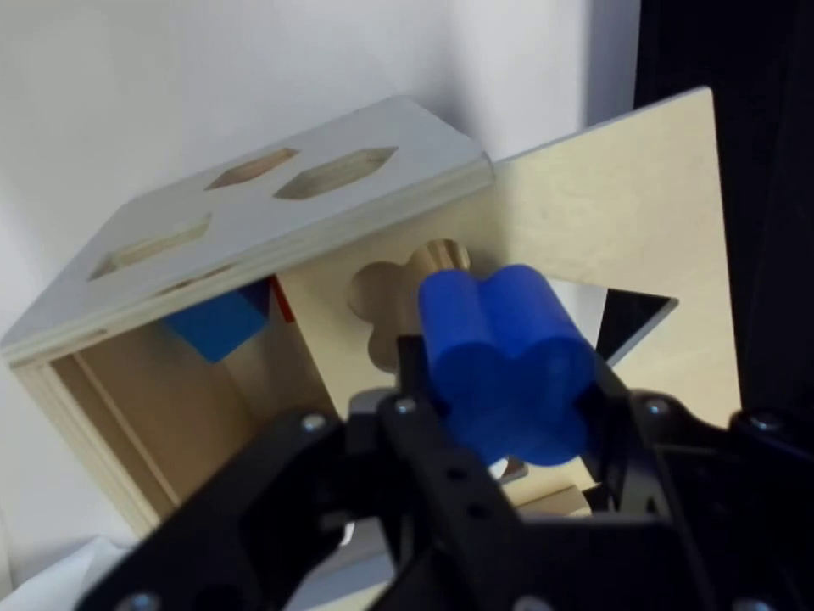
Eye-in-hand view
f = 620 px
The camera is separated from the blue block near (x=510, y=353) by 14.2 cm.
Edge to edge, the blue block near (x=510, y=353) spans 3.7 cm.
